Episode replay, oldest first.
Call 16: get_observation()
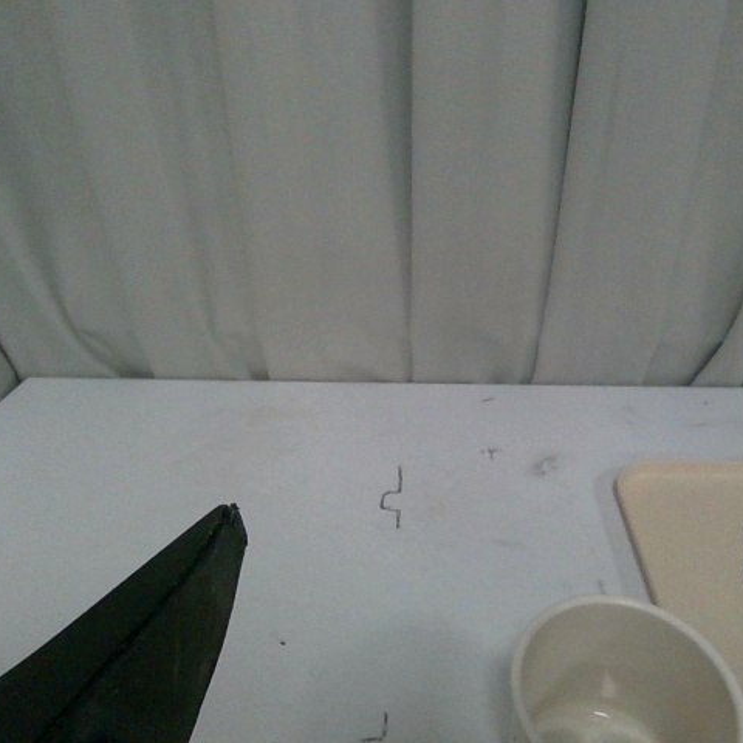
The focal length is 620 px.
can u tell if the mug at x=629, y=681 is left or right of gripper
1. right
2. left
1
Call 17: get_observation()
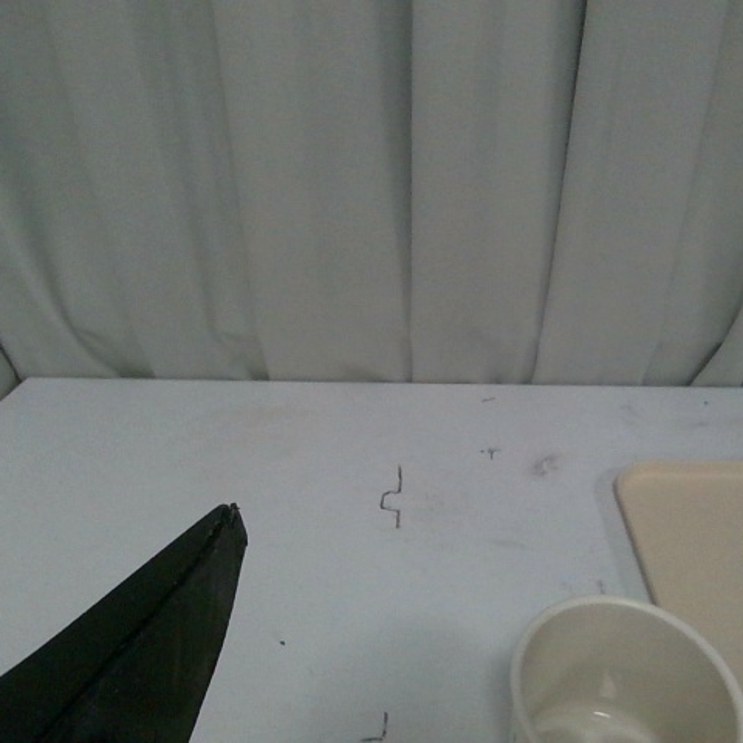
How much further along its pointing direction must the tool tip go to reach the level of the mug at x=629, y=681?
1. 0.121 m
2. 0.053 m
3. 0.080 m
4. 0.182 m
1
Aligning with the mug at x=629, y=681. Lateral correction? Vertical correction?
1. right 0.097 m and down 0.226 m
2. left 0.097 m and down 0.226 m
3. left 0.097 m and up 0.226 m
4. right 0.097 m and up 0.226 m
1
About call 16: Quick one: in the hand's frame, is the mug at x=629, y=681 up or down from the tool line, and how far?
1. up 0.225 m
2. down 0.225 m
2
